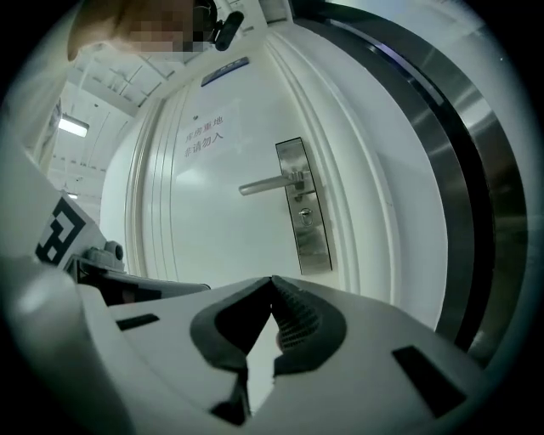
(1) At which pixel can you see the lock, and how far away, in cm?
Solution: (305, 217), 27.0 centimetres
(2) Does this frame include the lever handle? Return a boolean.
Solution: True
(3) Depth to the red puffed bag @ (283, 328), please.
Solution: Not in the image
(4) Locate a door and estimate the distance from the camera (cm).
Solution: (204, 245), 34.4 centimetres
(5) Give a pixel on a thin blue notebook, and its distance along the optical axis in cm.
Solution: No thin blue notebook visible
